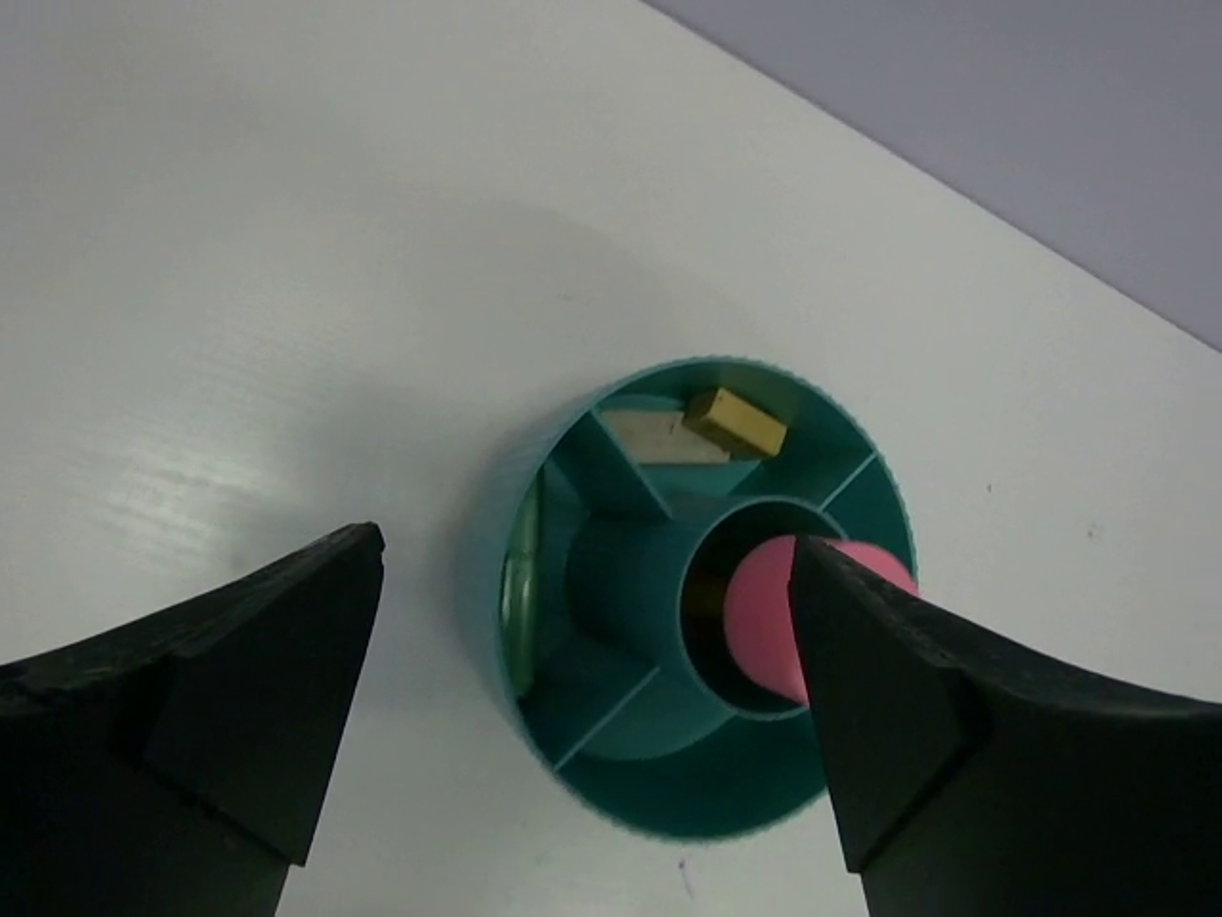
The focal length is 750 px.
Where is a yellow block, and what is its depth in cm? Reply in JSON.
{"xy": [722, 419], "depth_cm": 27.2}
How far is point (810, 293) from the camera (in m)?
0.361
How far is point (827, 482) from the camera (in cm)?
25.9
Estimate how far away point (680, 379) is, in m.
0.258
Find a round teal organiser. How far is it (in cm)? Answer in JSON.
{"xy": [592, 545], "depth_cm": 26.7}
